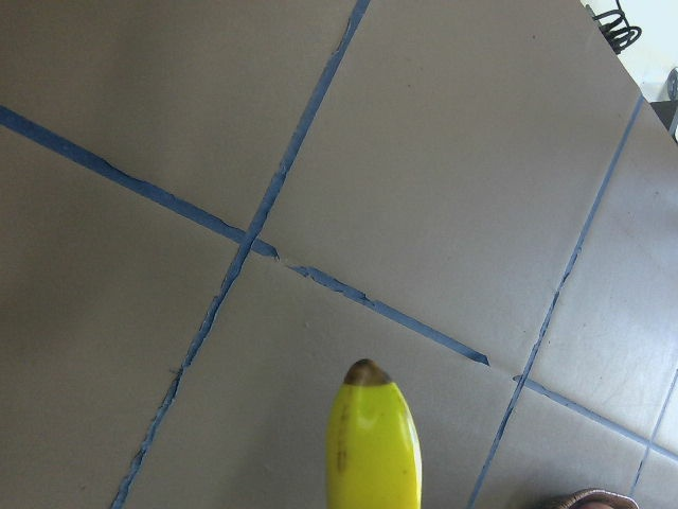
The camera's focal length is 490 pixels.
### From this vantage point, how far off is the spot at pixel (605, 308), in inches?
26.3

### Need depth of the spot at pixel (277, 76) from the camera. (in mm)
366

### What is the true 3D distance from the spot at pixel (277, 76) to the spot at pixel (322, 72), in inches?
1.6

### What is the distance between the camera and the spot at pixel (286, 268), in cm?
39.7

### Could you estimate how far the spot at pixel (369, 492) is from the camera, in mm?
172

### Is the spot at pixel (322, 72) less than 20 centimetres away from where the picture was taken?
no

